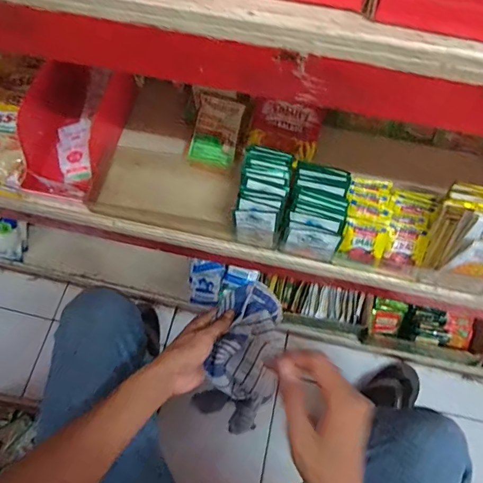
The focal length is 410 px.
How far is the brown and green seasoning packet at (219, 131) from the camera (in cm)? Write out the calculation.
Endpoints: (223, 97), (207, 166)
Physical span ≈ 12.0 cm
Span in pixels = √((223 − 207)² + (166 − 97)²) = 71 px
Distance from the camera = focal length × physical span ÷ span in pixels = 410 × 12.0 ÷ 71 = 69.3 cm
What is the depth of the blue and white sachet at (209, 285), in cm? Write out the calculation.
Endpoints: (206, 260), (206, 305)
Physical span ≈ 10.9 cm
Span in pixels = 305 − 260 = 45 px
Distance from the camera = focal length × physical span ÷ span in pixels = 410 × 10.9 ÷ 45 = 99.3 cm
